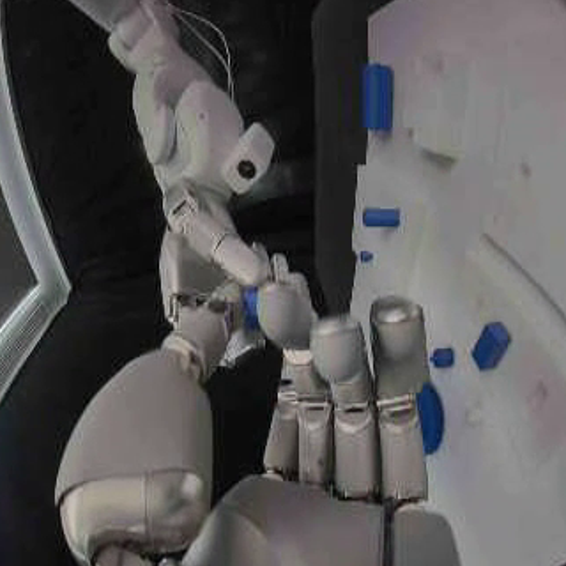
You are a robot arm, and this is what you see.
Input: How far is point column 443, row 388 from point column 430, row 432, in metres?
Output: 0.033 metres.
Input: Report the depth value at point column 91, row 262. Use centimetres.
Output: 108.4 centimetres.
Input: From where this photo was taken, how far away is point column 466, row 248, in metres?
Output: 0.152 metres.
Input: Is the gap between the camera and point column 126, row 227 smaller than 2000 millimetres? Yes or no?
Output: Yes.
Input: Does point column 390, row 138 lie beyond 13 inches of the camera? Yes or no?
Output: No.
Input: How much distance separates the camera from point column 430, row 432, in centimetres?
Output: 17.0 centimetres.
